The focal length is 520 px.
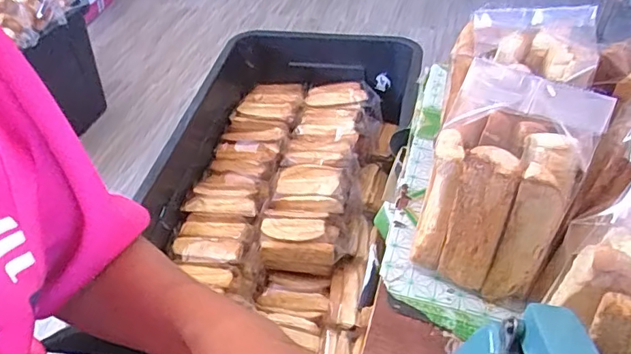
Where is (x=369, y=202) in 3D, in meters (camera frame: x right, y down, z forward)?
(0.121, 0.057, 1.161)

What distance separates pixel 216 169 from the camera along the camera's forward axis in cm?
117.9

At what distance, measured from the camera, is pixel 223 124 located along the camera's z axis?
4.297 ft

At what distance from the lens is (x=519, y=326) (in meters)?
0.323

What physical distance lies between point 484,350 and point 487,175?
4.83 inches

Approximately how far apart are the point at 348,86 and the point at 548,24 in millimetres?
926

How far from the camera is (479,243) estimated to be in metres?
0.422

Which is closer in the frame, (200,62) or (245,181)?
(245,181)

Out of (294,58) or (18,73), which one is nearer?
(18,73)

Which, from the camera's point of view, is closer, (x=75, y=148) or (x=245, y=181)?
(x=75, y=148)

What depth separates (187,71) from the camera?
2.008 m

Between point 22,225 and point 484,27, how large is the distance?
1.303ft

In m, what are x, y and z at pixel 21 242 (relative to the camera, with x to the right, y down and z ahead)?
(-0.141, 0.031, 0.247)

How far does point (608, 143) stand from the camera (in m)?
0.416

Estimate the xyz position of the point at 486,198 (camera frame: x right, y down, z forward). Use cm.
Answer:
(12.8, 1.6, 38.9)

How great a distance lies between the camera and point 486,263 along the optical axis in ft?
1.418

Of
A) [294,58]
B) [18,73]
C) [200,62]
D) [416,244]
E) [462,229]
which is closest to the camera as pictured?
[18,73]

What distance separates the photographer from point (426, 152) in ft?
1.960

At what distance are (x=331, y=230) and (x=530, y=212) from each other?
68.6cm

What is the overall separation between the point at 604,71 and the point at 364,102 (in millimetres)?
881

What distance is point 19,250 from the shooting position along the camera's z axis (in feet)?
0.814

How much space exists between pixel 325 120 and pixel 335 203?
28.3cm

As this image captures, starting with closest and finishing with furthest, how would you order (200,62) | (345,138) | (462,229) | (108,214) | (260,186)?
(108,214) → (462,229) → (260,186) → (345,138) → (200,62)
